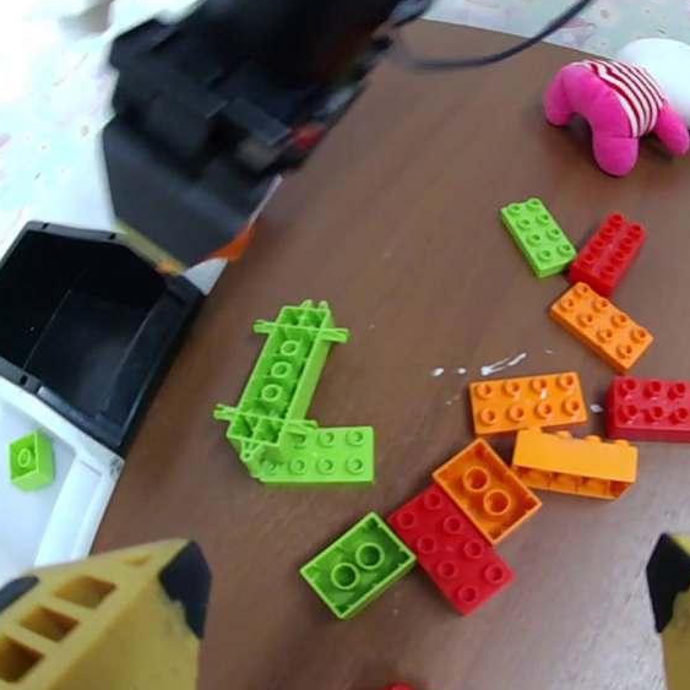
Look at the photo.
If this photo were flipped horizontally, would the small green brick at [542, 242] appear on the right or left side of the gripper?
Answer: left
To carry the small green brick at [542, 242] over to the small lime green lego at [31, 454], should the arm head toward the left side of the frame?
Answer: yes
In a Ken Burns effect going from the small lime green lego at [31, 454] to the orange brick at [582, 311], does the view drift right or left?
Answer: right
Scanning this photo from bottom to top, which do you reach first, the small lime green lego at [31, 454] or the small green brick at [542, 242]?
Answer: the small lime green lego
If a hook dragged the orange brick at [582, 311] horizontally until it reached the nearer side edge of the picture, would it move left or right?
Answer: right
